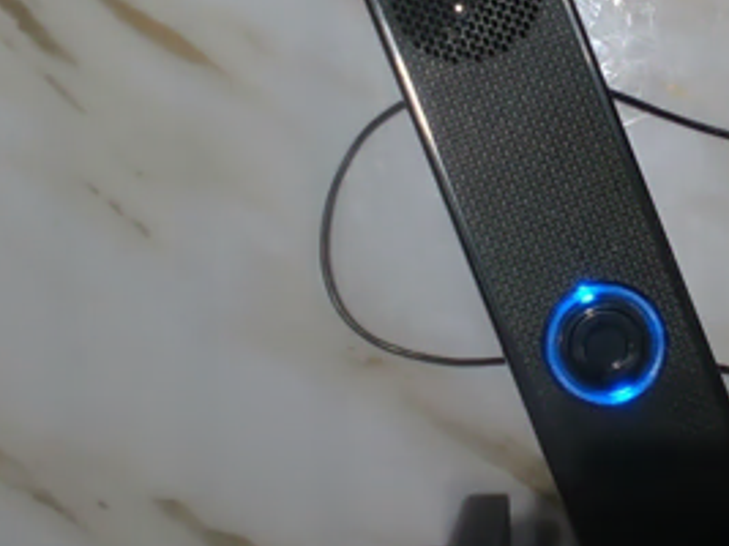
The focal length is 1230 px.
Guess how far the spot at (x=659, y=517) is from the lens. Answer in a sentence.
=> The spot at (x=659, y=517) is at a depth of 363mm.
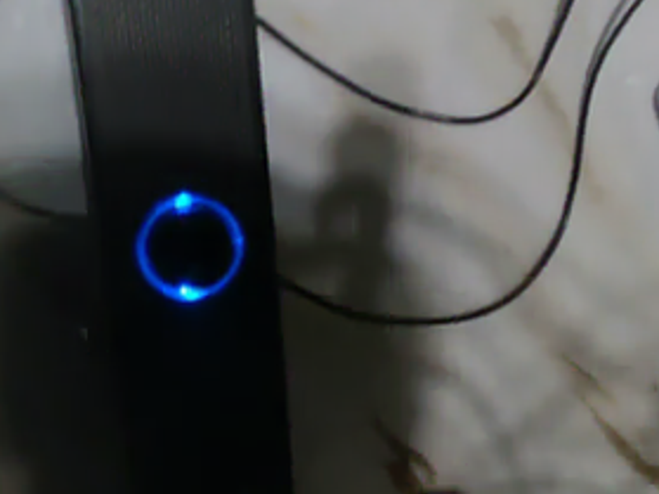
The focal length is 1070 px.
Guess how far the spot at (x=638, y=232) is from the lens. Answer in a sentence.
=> The spot at (x=638, y=232) is at a depth of 447mm.
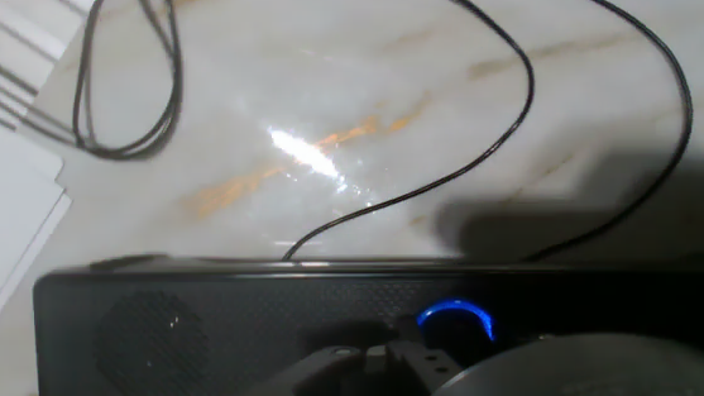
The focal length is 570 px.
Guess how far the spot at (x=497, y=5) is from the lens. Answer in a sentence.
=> The spot at (x=497, y=5) is at a depth of 269mm.
